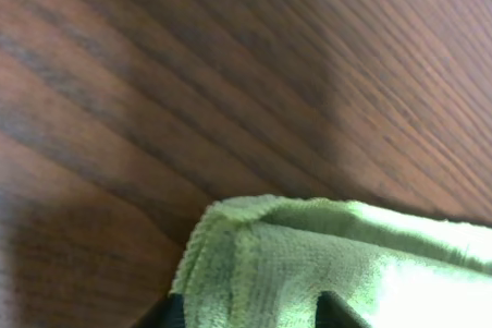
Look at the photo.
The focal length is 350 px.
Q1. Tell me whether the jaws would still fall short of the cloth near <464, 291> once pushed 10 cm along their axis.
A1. No.

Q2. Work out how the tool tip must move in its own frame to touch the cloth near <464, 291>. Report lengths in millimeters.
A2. Right 108 mm, then down 50 mm, then forward 60 mm.

